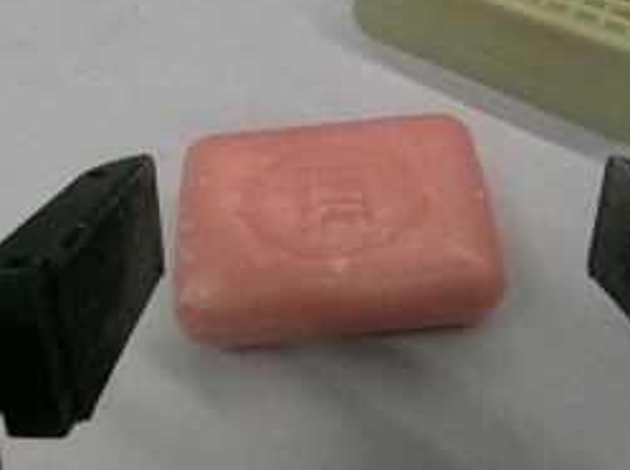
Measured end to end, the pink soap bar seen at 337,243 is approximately 7 centimetres.
